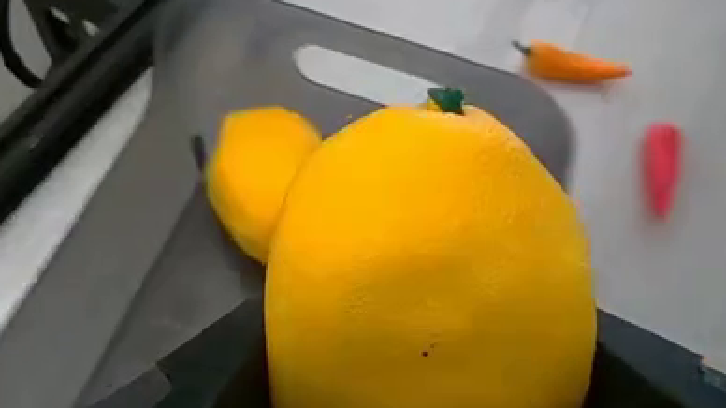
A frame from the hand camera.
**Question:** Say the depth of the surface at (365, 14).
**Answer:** It's roughly 327 mm from the lens.

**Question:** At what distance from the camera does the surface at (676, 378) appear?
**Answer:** Looks like 71 mm.

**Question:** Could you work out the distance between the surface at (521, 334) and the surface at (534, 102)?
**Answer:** Looks like 137 mm.

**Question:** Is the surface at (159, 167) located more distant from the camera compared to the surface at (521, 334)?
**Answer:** yes

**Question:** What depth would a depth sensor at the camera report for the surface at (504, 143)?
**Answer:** It's roughly 83 mm from the lens.

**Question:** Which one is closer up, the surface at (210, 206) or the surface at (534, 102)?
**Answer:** The surface at (534, 102) is the nearer one.

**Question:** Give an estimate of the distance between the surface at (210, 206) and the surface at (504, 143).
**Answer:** Approximately 187 mm.

